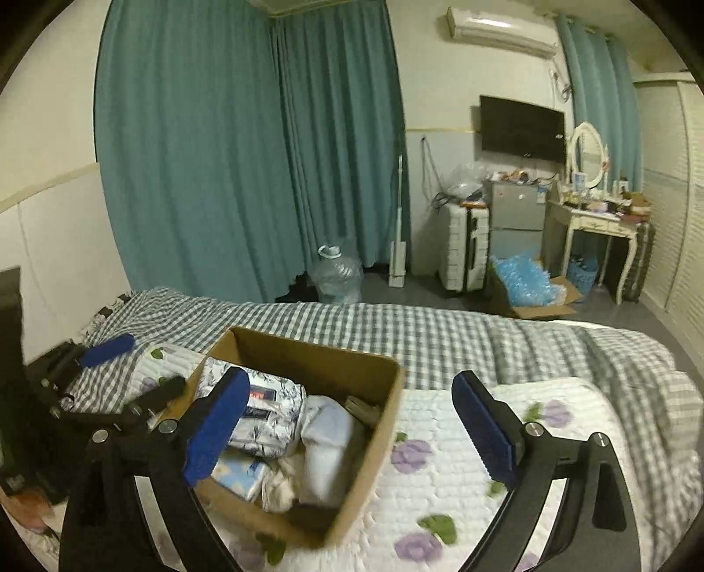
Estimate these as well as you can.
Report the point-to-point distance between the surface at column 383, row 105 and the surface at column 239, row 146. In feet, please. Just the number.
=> 3.6
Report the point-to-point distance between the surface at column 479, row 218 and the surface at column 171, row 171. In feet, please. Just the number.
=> 5.5
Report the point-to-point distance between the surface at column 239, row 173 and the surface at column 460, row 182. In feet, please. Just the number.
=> 4.5
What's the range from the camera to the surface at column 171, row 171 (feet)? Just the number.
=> 2.9
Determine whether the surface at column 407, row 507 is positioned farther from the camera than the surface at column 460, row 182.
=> no
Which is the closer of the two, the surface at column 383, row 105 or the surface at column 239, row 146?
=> surface at column 239, row 146
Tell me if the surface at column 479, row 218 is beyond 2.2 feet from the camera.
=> yes
